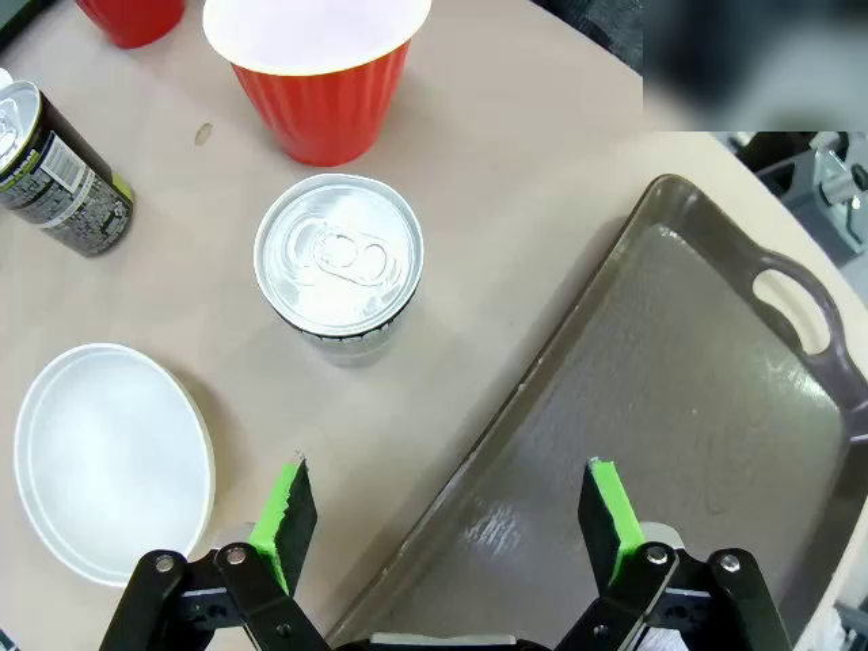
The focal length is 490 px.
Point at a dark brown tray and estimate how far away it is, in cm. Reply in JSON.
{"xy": [673, 376], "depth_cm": 26.3}
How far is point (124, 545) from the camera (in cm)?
21.6
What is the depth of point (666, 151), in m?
0.292
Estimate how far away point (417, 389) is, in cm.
24.9
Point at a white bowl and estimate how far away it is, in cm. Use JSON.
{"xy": [113, 444], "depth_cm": 22.4}
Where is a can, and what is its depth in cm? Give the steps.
Position in the image: (339, 250)
Opposite edges: (294, 327), (383, 183)
Apparent size = √((383 - 294)² + (327 - 183)²) = 169 px
Physical size ≈ 4.9 cm
Distance from the camera = focal length · physical size / apparent size = 490 · 4.9 / 169 = 14.2 cm
